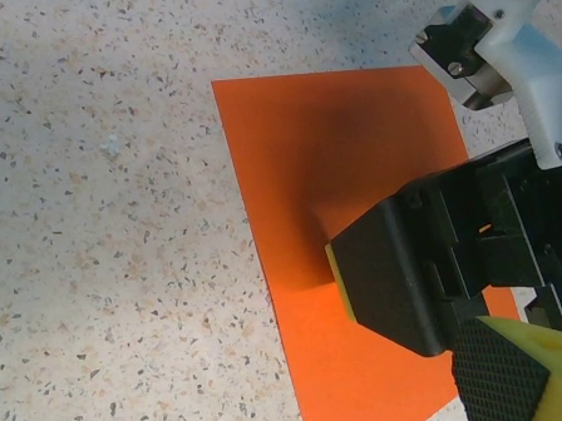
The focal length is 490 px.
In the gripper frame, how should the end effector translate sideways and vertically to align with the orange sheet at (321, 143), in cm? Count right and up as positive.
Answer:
[5.2, -3.7]
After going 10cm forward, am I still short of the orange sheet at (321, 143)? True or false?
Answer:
true
